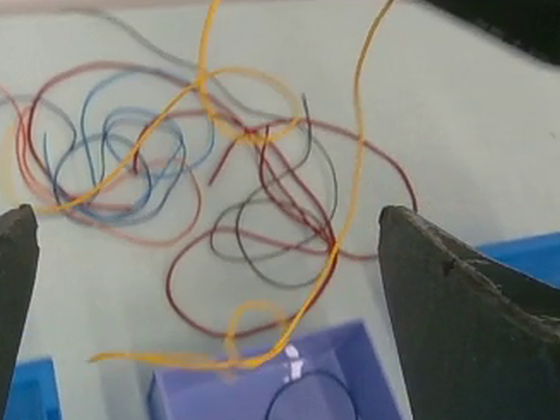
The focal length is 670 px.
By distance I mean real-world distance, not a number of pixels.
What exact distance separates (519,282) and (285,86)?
643 millimetres

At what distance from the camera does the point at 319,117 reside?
0.722 meters

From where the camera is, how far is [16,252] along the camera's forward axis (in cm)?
13.0

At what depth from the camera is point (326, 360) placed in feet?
1.911

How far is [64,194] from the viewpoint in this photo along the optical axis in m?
0.594

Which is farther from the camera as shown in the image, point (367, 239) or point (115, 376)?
point (367, 239)

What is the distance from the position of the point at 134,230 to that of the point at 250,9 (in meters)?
0.329

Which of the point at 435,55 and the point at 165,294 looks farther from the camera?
the point at 435,55

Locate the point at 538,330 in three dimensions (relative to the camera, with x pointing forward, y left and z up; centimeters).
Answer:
(8.6, -3.1, -1.4)

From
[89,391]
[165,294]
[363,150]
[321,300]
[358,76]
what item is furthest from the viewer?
[358,76]

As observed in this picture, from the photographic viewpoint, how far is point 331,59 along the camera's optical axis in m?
0.771

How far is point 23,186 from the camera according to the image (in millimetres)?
587

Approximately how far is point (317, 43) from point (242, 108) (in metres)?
0.145

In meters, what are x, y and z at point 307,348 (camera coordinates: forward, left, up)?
(0.553, -0.020, -0.110)

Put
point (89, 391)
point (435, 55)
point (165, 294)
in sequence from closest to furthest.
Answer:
point (89, 391)
point (165, 294)
point (435, 55)

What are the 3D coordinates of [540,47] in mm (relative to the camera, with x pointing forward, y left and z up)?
(230, -87, 55)

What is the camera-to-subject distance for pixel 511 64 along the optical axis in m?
0.845

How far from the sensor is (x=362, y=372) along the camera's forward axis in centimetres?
55.1

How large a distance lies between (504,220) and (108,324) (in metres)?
0.415

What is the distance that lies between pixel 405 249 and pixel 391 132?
617 millimetres

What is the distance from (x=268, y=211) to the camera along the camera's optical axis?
25.42 inches

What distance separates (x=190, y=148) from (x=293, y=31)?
21.9 centimetres

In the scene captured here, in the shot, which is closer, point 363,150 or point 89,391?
point 89,391
